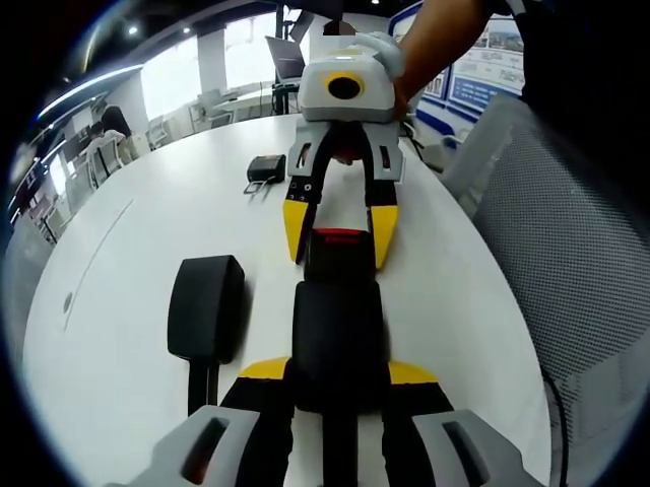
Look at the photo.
<question>distance camera point (456, 317)
Measure in inches.</question>
<answer>5.5 inches</answer>
<question>distance camera point (274, 279)
Measure in inches.</question>
<answer>6.4 inches</answer>
<question>distance camera point (311, 294)
Measure in inches.</question>
<answer>4.5 inches</answer>
<question>distance camera point (246, 191)
Measure in inches.</question>
<answer>9.5 inches</answer>
